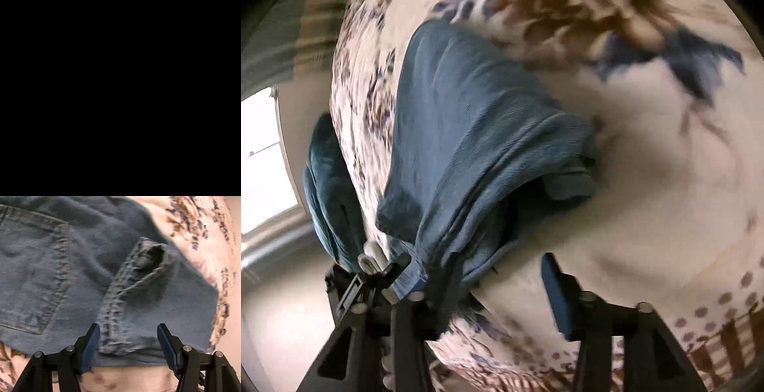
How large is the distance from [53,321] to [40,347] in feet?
0.14

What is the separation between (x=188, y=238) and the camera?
19.5 centimetres

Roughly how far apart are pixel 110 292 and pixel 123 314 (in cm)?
3.1

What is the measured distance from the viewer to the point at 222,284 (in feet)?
0.97

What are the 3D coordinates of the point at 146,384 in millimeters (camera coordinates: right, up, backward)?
(55, -210, -207)

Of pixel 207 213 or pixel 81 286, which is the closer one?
pixel 81 286

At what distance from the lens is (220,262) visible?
0.915 ft

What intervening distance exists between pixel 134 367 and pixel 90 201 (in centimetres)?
26.1

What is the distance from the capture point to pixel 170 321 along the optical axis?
183 mm

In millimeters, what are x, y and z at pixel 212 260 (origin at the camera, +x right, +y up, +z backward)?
(259, 95, -247)

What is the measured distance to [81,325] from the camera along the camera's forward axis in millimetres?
130

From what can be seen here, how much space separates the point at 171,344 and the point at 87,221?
146mm

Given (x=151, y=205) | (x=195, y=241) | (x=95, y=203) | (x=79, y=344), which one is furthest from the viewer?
(x=195, y=241)

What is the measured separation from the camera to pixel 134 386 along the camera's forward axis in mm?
194

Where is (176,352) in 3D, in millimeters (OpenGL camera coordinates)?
(39, -41, -68)

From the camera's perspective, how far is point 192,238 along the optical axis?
0.657 ft

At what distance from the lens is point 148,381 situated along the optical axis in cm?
20.8

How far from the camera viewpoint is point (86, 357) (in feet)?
0.24

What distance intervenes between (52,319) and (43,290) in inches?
1.37

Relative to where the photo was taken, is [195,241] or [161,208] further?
[195,241]

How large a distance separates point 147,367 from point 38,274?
23.7cm

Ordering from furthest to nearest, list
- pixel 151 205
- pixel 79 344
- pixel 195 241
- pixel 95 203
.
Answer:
pixel 195 241, pixel 151 205, pixel 95 203, pixel 79 344
